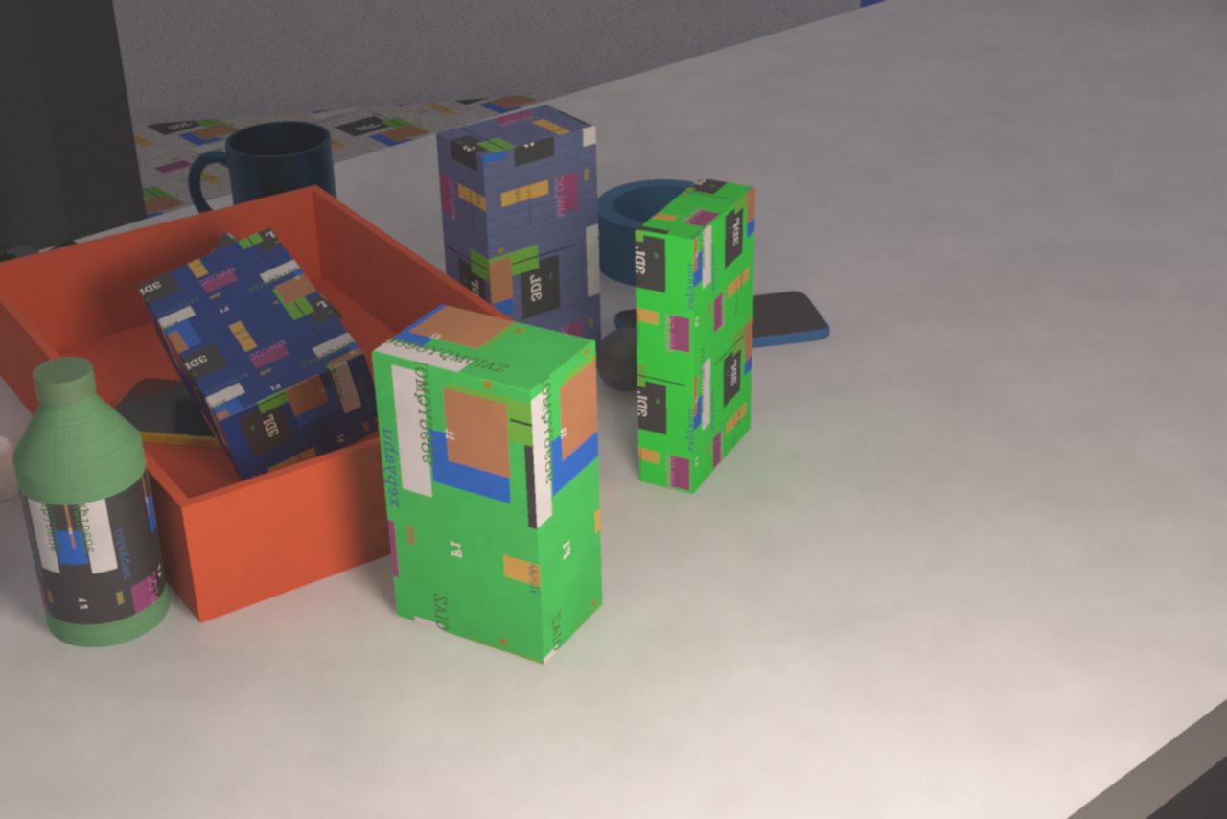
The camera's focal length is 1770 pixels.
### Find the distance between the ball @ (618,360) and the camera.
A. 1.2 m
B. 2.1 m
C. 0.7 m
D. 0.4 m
A

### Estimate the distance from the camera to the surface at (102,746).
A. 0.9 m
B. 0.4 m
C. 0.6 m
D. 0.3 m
A

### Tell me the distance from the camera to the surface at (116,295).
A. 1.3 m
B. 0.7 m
A

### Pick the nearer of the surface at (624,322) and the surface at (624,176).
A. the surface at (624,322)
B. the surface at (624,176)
A

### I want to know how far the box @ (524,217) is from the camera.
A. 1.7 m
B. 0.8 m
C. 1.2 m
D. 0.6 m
C

